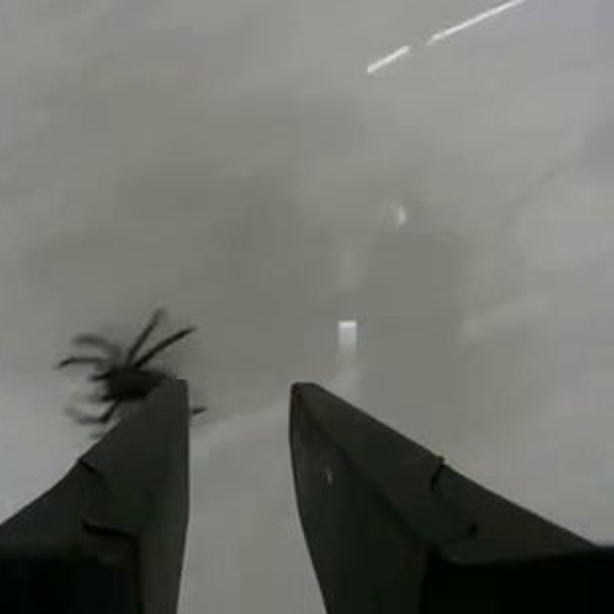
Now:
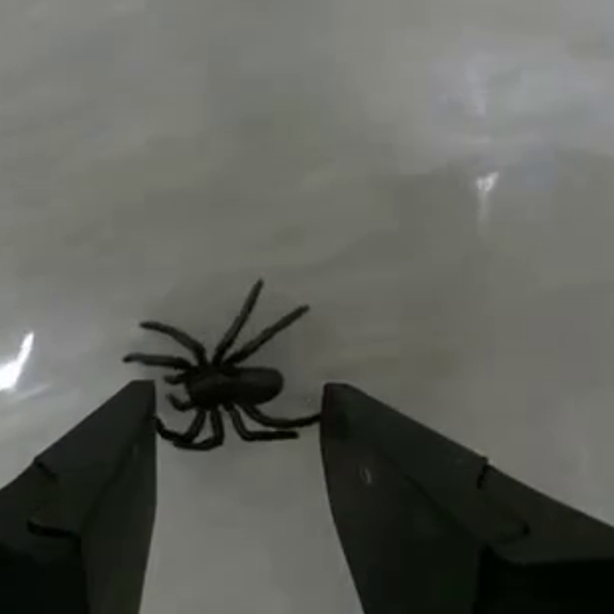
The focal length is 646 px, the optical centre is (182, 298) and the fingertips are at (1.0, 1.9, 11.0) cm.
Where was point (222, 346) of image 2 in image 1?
[133, 349]
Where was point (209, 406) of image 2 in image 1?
[123, 398]
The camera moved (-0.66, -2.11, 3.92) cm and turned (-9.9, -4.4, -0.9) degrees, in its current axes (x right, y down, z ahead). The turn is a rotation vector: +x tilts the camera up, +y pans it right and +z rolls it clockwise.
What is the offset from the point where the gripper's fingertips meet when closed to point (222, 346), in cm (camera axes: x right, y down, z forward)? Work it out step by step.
In image 1: (133, 349)
Lens distortion: small
Corrected for the turn = (133, 349) rotated by (9.9, 4.4, 0.9) degrees = (183, 237)
Disparity in y = 237 - 346 = -109 px
Pixels from centre = 237 - 298 = -61 px
Depth = (focal length * move down - pixels from centre * move ahead) / disparity = (646 * (-2.11) - (-61) * 3.92) / (-109) = (-1363.06 - (-239.12)) / (-109) = -1123.94 / (-109) = 10.3 cm
Right of the camera = (x - centre x) * depth / focal length = (222 - 182) * 10.3 / 646 = 0.6 cm
Down from the camera = (y - centre y) * depth / focal length = (346 - 298) * 10.3 / 646 = 0.8 cm
Offset = (right, down, depth) - fingertips = (0.6, 0.8, 10.3) - (1.0, 1.9, 11.0) = (-0.4, -1.1, -0.7) cm
Between the fingers? maybe
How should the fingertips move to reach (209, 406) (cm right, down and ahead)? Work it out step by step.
In image 1: (123, 398)
Lens distortion: small
Corrected for the turn = (123, 398) rotated by (9.9, 4.4, 0.9) degrees = (173, 285)
Disparity in y = 285 - 406 = -121 px
Pixels from centre = 285 - 298 = -13 px
Depth = (focal length * move down - pixels from centre * move ahead) / disparity = (646 * (-2.11) - (-13) * 3.92) / (-121) = (-1363.06 - (-50.96)) / (-121) = -1312.1 / (-121) = 10.8 cm
Right of the camera = (x - centre x) * depth / focal length = (209 - 182) * 10.8 / 646 = 0.5 cm
Down from the camera = (y - centre y) * depth / focal length = (406 - 298) * 10.8 / 646 = 1.8 cm
Offset = (right, down, depth) - fingertips = (0.5, 1.8, 10.8) - (1.0, 1.9, 11.0) = (-0.5, -0.1, -0.2) cm
Between the fingers? yes
